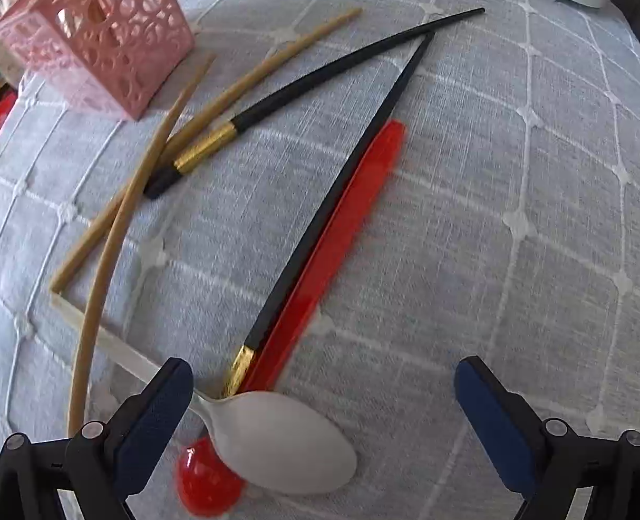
What distance is there between the spot at (276,12) and the spot at (60,256) in centimetres?
19.2 centimeters
The spot at (540,237) — depth in centimetres?
12.0 centimeters
the camera and the spot at (60,256) more than 20 centimeters apart?
No
Quick one: the spot at (252,502) or the spot at (205,173), which is farther out from the camera?
The spot at (205,173)
How far is the spot at (317,511) from the spot at (540,237) in centimetres?
14.7 centimeters
Compare the depth of the spot at (92,412) and the spot at (276,12). Which is farther?
The spot at (276,12)
